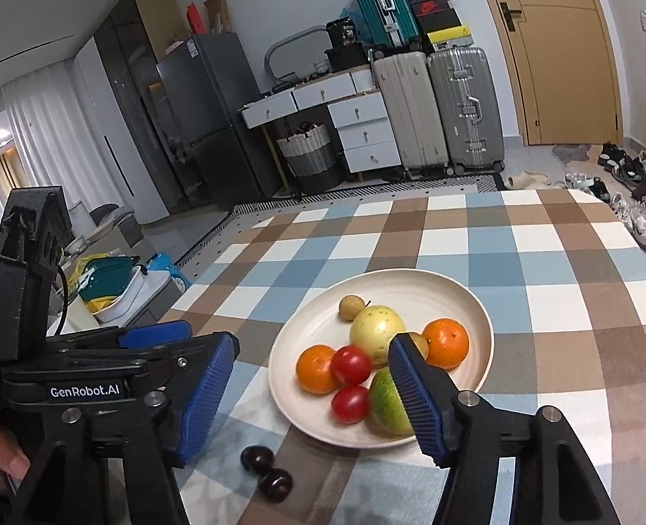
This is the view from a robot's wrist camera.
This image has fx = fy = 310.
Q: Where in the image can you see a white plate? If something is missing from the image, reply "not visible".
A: (x=466, y=297)
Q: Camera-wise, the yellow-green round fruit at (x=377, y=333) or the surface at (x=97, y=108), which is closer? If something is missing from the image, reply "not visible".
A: the yellow-green round fruit at (x=377, y=333)
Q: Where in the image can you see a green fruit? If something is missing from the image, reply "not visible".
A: (x=386, y=402)
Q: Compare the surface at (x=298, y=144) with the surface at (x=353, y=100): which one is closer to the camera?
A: the surface at (x=353, y=100)
